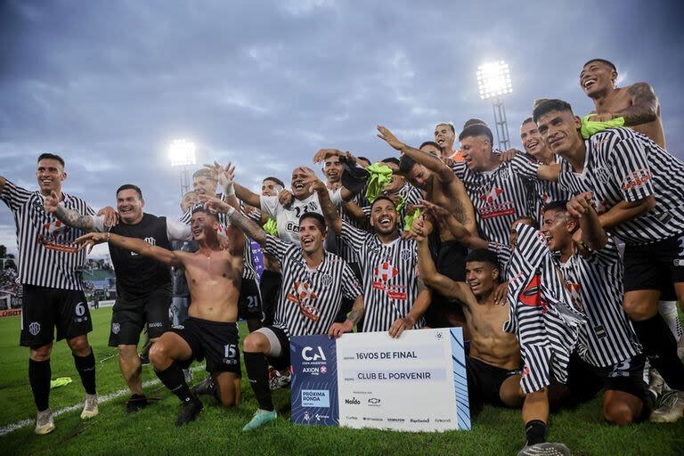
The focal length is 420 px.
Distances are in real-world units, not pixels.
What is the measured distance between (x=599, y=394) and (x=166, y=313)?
501cm

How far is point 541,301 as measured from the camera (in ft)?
10.6

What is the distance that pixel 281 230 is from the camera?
5945 mm

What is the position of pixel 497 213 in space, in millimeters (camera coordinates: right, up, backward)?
(1838, 174, -4957)

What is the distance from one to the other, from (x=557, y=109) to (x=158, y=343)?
15.3ft

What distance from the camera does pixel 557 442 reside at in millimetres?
2994

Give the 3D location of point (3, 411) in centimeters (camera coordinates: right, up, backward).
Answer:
(-448, -243, -554)

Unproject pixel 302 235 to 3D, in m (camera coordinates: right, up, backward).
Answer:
(-0.46, -0.09, -4.85)

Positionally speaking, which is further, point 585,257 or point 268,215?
point 268,215

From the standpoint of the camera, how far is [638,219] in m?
3.46

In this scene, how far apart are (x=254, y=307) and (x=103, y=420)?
215cm

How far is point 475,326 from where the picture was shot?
4074mm

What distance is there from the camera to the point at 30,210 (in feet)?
17.2

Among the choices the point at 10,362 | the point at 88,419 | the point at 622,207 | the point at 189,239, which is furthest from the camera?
the point at 10,362

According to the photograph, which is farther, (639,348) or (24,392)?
(24,392)

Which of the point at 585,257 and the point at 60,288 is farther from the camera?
the point at 60,288

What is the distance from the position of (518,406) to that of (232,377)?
10.0 feet

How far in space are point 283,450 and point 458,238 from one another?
2.75 metres

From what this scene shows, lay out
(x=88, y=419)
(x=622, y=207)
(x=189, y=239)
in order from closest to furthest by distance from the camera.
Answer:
(x=622, y=207) → (x=88, y=419) → (x=189, y=239)

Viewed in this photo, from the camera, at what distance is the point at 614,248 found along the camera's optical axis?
3.67 metres

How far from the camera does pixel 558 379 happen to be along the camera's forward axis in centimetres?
315

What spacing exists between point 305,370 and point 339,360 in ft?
1.30

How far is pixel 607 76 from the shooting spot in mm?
4797
